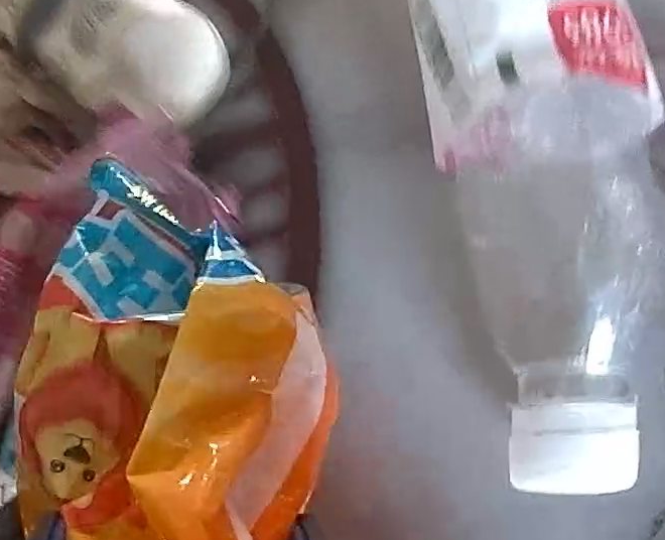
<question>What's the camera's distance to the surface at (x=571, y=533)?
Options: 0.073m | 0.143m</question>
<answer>0.143m</answer>
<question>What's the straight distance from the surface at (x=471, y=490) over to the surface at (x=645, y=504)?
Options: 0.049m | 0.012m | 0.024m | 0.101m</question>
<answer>0.049m</answer>
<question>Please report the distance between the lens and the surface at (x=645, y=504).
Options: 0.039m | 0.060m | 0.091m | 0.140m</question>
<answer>0.140m</answer>
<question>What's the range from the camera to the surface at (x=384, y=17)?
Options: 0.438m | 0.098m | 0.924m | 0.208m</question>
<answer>0.208m</answer>
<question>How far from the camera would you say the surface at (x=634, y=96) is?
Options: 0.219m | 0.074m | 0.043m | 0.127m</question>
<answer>0.127m</answer>
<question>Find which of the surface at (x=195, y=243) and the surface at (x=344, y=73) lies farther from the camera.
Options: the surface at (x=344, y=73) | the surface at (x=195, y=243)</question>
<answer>the surface at (x=344, y=73)</answer>
